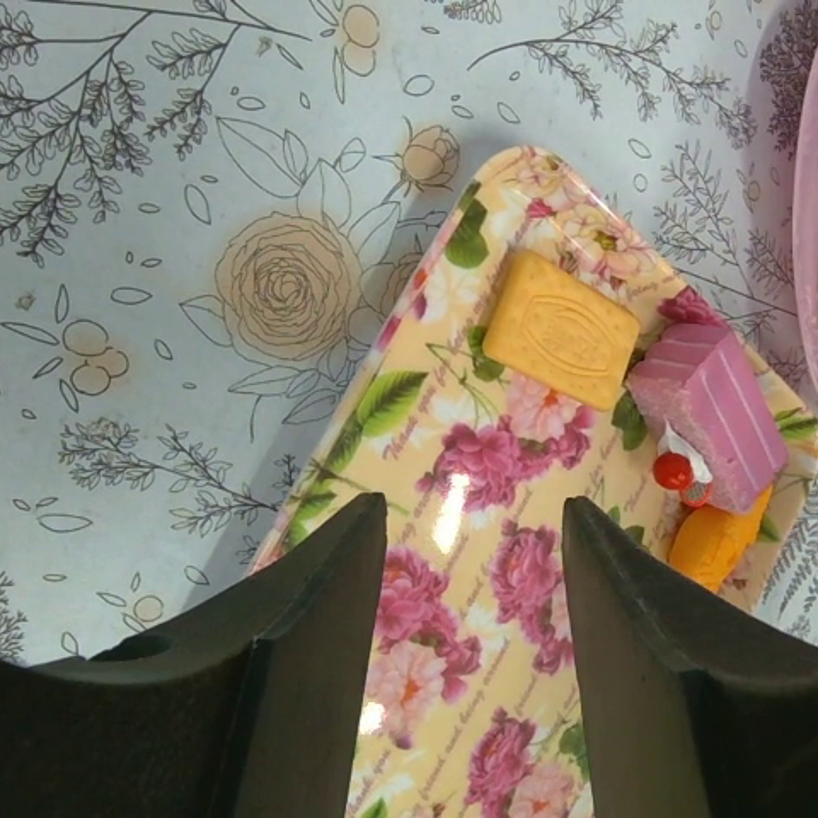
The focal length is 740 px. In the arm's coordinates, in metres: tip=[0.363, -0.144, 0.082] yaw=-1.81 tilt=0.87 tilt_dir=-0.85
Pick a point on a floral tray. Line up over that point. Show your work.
Floral tray: pixel (454, 435)
Where the gripper would land: (336, 441)
Offset right in the picture ~ 0.038 m
Offset up in the picture ~ -0.003 m
Picture right, in the arm's axes = (cos(yaw), sin(yaw)) = (cos(-1.81), sin(-1.81)) = (-0.237, -0.972)
Picture up, in the arm's axes = (-sin(yaw), cos(yaw)) = (0.972, -0.237)
Move = offset right * picture right + offset up * picture up = 0.038 * (-0.237, -0.972) + (-0.003) * (0.972, -0.237) = (-0.012, -0.036) m
Goal = tip + move = (0.363, -0.144) + (-0.012, -0.036) = (0.351, -0.180) m
Distance to move = sqrt((-0.012)**2 + (-0.036)**2) = 0.038 m
Lined up already (within 0.02 m)? 0.038 >= 0.02, so no
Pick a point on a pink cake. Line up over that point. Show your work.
Pink cake: pixel (696, 391)
Where the gripper would land: (336, 441)
Offset right in the picture ~ 0.115 m
Offset up in the picture ~ 0.009 m
Picture right, in the arm's axes = (cos(yaw), sin(yaw)) = (cos(-1.81), sin(-1.81)) = (-0.237, -0.972)
Picture up, in the arm's axes = (-sin(yaw), cos(yaw)) = (0.972, -0.237)
Move = offset right * picture right + offset up * picture up = 0.115 * (-0.237, -0.972) + 0.009 * (0.972, -0.237) = (-0.019, -0.114) m
Goal = tip + move = (0.363, -0.144) + (-0.019, -0.114) = (0.344, -0.258) m
Distance to move = sqrt((-0.019)**2 + (-0.114)**2) = 0.116 m
Lined up already (within 0.02 m)? 0.116 >= 0.02, so no
